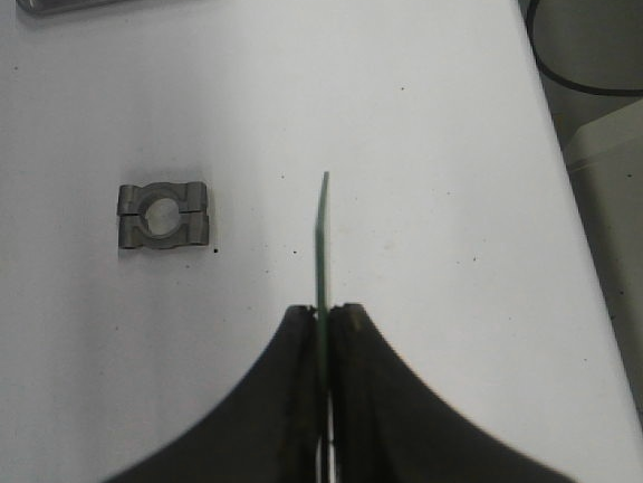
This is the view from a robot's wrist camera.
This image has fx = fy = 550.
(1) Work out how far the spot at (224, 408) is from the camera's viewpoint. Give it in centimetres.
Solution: I'd say 8.1 cm.
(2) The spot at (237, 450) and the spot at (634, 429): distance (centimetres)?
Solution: 29.3 cm or so.
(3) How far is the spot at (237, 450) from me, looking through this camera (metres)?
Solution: 0.067 m or so.
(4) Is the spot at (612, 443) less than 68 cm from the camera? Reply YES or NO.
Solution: YES
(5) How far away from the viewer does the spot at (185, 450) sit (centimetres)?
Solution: It's roughly 6.7 cm from the lens.
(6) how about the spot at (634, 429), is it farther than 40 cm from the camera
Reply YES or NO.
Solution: NO
